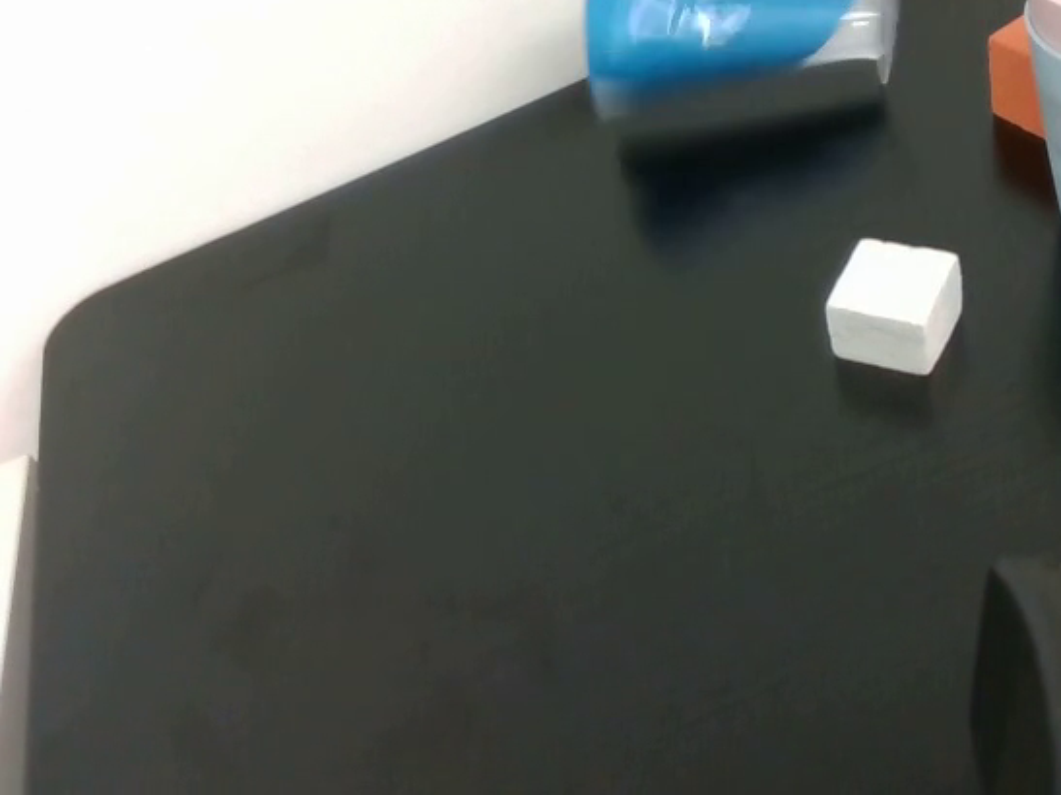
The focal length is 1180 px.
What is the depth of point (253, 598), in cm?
42.2
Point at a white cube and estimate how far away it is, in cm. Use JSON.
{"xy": [895, 301], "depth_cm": 40.2}
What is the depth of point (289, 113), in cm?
58.0
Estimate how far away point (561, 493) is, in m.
0.418
